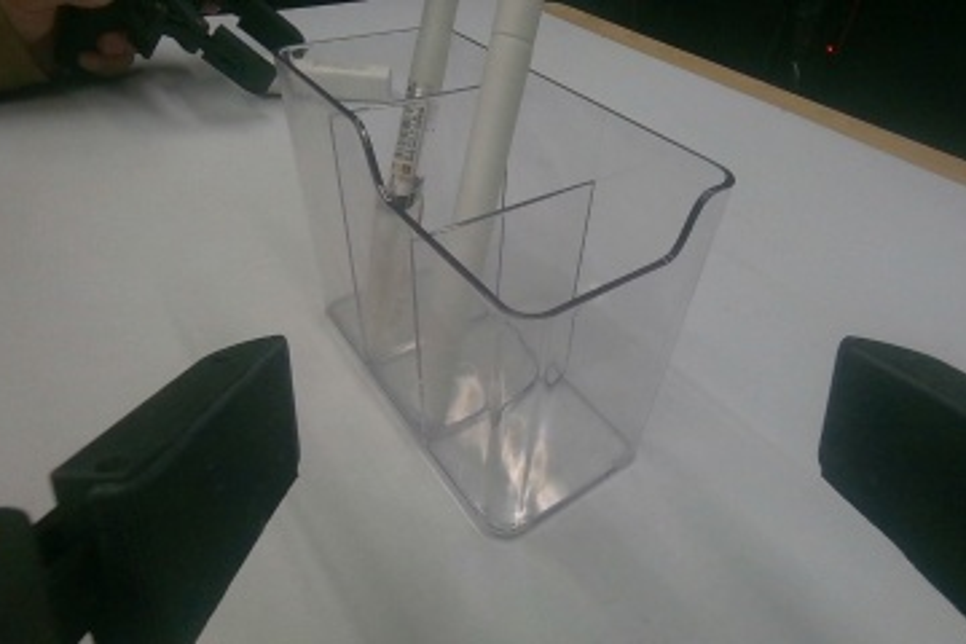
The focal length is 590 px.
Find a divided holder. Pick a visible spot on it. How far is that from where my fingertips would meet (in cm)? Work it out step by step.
Where the fingertips would meet: at (539, 355), depth ≈ 11.2 cm
Divided holder: at (508, 312), depth ≈ 11.0 cm
Forward = object depth - fingertip depth = 11.0 - 11.2 = -0.2 cm
Right of the fingertips ≈ -0.6 cm
Down from the fingertips ≈ -0.8 cm
Distance = sqrt(forward^2 + right^2 + down^2) = sqrt((-0.2)^2 + (-0.6)^2 + (-0.8)^2) = 1.0 cm
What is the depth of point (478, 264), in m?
0.155
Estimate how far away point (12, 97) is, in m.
0.372
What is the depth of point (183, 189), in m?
0.303
